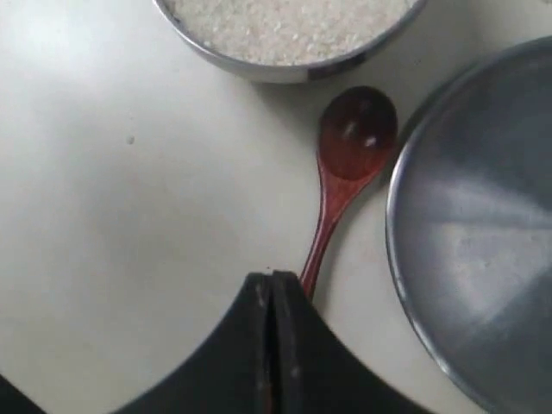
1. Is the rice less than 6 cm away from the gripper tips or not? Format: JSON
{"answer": false}
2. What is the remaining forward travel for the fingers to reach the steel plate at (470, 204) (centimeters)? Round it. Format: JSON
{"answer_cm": 10}
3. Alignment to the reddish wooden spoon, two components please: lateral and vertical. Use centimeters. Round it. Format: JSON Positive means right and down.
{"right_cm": 5, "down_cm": -3}
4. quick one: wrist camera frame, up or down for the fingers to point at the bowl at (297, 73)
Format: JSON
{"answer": "up"}
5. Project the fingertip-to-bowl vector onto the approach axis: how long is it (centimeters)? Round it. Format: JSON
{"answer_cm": 9}
